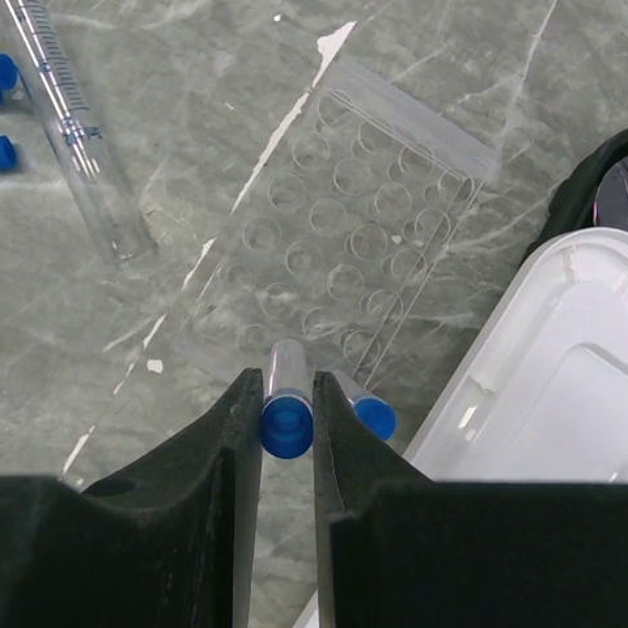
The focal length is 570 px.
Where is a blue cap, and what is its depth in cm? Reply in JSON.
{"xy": [285, 415], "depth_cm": 12.5}
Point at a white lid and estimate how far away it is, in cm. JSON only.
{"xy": [616, 366], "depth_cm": 23.3}
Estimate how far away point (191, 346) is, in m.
0.251
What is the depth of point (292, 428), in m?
0.125
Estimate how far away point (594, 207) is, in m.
0.241
